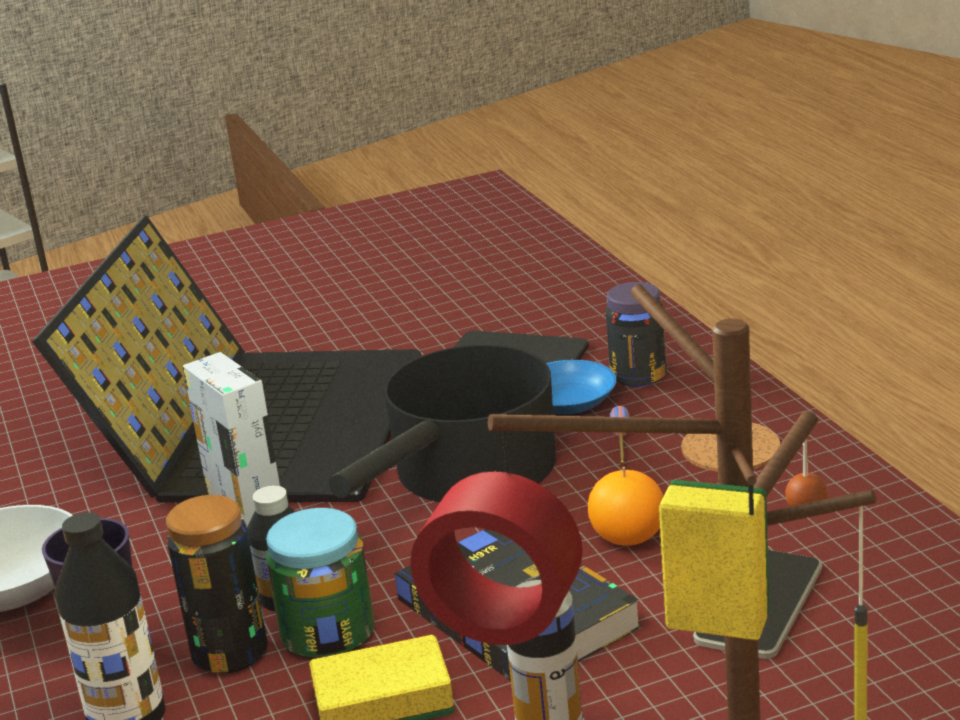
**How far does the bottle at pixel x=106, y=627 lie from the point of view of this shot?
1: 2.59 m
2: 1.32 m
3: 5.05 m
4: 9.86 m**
2: 1.32 m

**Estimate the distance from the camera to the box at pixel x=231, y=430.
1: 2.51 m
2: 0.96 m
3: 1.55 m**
3: 1.55 m

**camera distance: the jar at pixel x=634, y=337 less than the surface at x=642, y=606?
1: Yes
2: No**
2: No

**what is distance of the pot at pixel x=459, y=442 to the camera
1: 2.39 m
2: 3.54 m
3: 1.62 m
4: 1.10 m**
3: 1.62 m

